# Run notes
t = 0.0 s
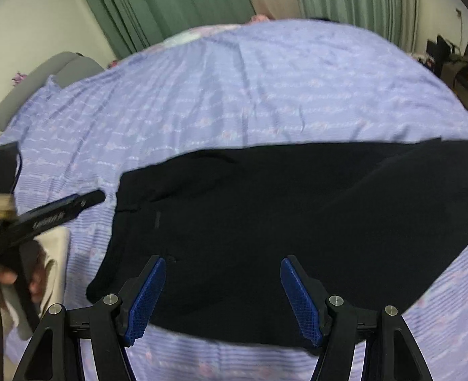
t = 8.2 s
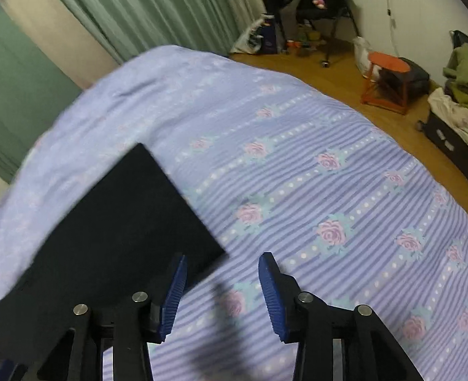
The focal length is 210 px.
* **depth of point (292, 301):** 7.2 cm
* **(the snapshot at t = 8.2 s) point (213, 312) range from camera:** 12.4 cm
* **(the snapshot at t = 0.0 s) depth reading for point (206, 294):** 21.1 cm
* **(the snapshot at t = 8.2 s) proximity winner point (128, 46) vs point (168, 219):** point (168, 219)
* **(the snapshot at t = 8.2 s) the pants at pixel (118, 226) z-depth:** 19.0 cm
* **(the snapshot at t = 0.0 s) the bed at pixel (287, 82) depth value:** 42.1 cm
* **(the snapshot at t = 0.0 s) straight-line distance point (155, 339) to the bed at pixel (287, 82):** 53.6 cm
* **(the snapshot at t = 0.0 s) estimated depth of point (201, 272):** 23.0 cm
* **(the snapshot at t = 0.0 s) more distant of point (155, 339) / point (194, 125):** point (194, 125)
